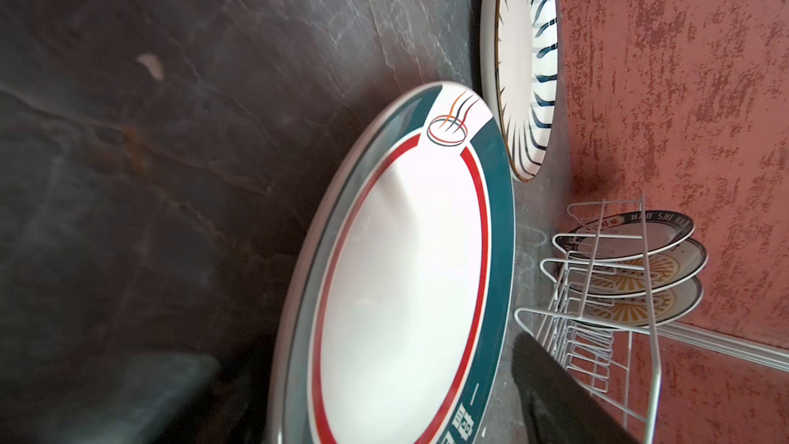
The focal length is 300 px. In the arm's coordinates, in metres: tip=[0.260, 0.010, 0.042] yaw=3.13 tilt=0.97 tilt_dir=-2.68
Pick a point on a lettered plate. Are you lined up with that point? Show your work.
Lettered plate: at (397, 304)
Spot straight below the gripper: (333, 325)
Offset right in the image ≈ 0.040 m
Offset up in the image ≈ -0.009 m, after correcting for the viewing angle (in raw pixels, the point is above the landing spot)
Image right, in the arm's axes = (cos(yaw), sin(yaw)) = (cos(3.13), sin(3.13)) = (-1.000, 0.012)
Image up, in the arm's axes = (-sin(yaw), cos(yaw)) = (-0.012, -1.000)
Move = offset right * image right + offset up * image up = 0.040 * (-1.000, 0.012) + (-0.009) * (-0.012, -1.000) = (-0.040, 0.009) m
New position = tip + move = (0.260, 0.010) + (-0.040, 0.009) = (0.220, 0.019) m
Length of the move = sqrt((-0.040)^2 + 0.009^2) = 0.041 m
Lined up (within 0.02 m)? 0.041 >= 0.02, so no
